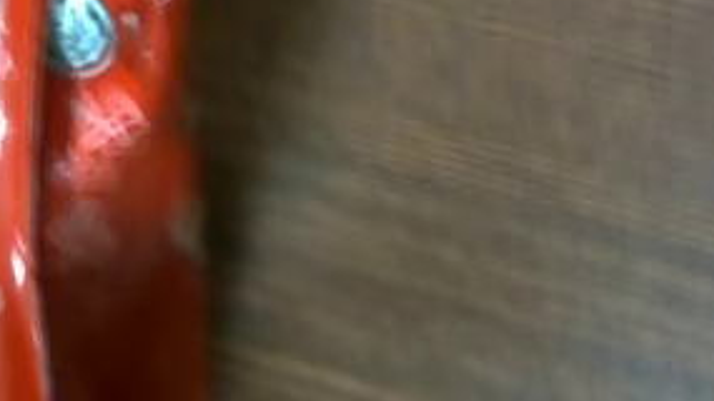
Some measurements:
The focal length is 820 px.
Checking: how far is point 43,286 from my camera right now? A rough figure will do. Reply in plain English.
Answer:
Point 43,286 lies at roughly 8 centimetres from the camera.
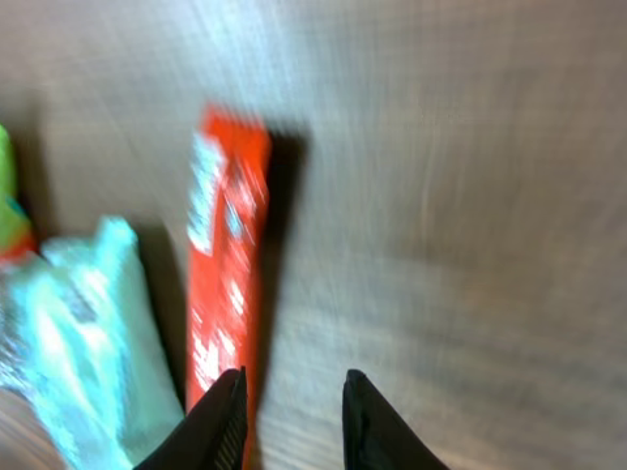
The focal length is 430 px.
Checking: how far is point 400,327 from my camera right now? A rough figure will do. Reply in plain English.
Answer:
Point 400,327 lies at roughly 12 centimetres from the camera.
